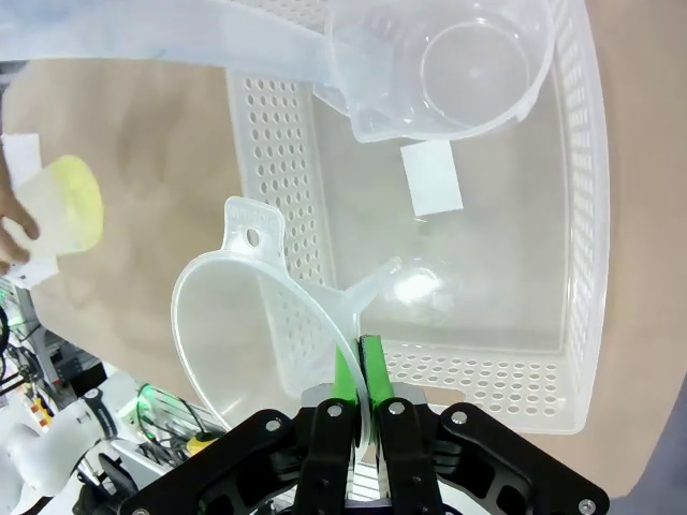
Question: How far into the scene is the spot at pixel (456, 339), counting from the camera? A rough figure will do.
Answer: approx. 29 centimeters

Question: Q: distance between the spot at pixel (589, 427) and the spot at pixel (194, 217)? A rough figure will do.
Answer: approx. 42 centimeters

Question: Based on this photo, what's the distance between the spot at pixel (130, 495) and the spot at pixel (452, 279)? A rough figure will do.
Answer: approx. 282 centimeters

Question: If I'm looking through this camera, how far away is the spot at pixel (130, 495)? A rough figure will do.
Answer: approx. 203 centimeters

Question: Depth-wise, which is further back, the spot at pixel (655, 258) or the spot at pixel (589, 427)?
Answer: the spot at pixel (589, 427)

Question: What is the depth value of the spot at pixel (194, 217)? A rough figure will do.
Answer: approx. 38 centimeters

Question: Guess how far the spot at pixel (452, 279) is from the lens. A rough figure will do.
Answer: approx. 28 centimeters

